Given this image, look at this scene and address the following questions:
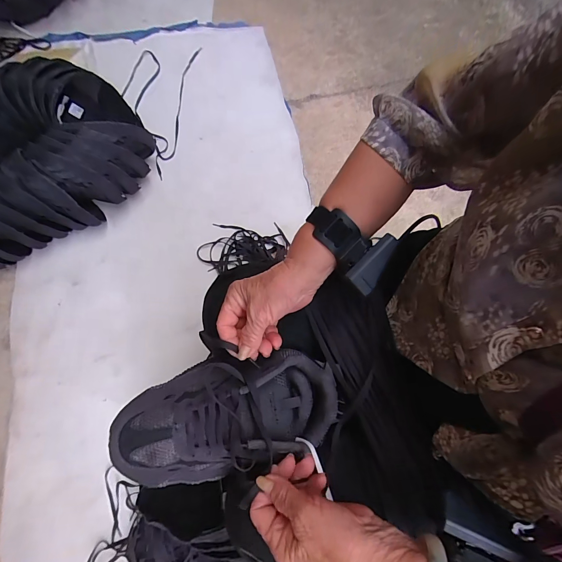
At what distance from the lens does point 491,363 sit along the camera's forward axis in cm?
21.8

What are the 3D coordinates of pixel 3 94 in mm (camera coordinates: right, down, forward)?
(-668, -449, 752)

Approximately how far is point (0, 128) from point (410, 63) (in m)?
1.202

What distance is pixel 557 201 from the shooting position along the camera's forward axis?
182mm

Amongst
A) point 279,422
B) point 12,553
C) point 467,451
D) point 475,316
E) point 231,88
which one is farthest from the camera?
point 231,88

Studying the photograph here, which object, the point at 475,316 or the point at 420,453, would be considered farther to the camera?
the point at 420,453

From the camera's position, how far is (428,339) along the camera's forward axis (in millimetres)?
321

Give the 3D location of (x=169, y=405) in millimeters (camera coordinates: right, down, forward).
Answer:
(-124, 138, 347)

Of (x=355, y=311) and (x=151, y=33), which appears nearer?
(x=355, y=311)

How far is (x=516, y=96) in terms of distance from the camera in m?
0.223

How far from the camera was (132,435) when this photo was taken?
1.056 feet

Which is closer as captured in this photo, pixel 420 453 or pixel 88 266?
pixel 420 453

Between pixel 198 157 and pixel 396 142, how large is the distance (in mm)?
747

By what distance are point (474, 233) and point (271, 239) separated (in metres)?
0.635

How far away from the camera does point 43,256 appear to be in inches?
32.26

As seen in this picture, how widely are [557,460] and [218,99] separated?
1.137 m

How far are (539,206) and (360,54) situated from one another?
1155 millimetres

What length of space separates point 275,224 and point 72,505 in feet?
2.543

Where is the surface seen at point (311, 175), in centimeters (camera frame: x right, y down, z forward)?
(8.9, -31.1, 92.0)

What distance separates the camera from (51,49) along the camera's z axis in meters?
1.019

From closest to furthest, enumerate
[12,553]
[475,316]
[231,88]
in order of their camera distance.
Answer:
[475,316] < [12,553] < [231,88]

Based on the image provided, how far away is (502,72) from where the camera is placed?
22.2cm

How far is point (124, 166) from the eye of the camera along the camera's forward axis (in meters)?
0.803
